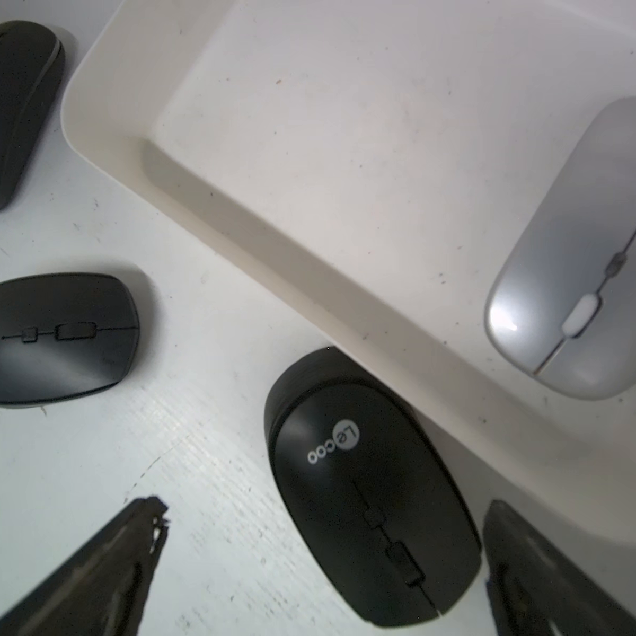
**Question:** Reading this photo left to right like a line of text, which comes first, the slim dark mouse at (44, 336) or the silver mouse at (606, 276)?
**Answer:** The slim dark mouse.

**Question:** If the gripper is at the image centre, which way, left or right, must it move in the image to get away from the slim dark mouse at (44, 336)?
**Answer:** Right.

**Question:** If this photo were flipped vertically, which side of the black mouse at (372, 500) would the silver mouse at (606, 276) appear on, right or left?
**Answer:** Right.

